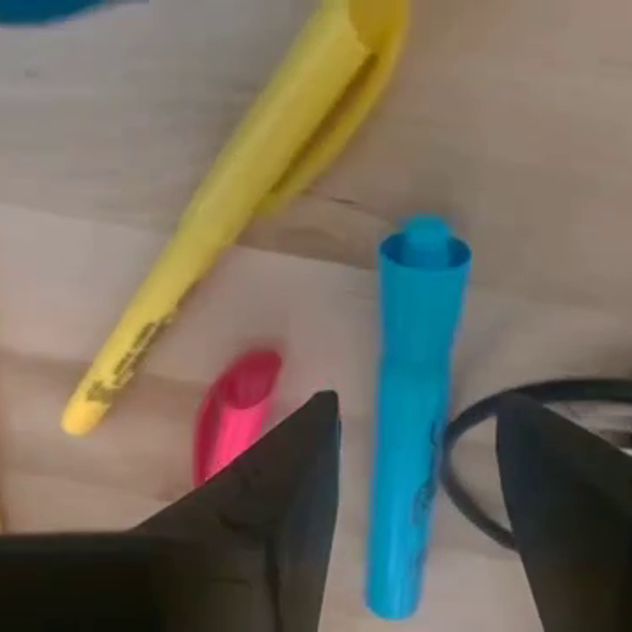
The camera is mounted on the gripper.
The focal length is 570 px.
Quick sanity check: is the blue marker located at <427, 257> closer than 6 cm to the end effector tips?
Yes.
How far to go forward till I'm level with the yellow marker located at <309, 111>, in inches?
0.3 in.
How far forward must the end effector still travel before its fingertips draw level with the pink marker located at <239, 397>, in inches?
1.0 in.
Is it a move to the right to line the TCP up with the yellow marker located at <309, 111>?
No.
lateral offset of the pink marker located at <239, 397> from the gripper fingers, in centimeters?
4.1 cm to the left.
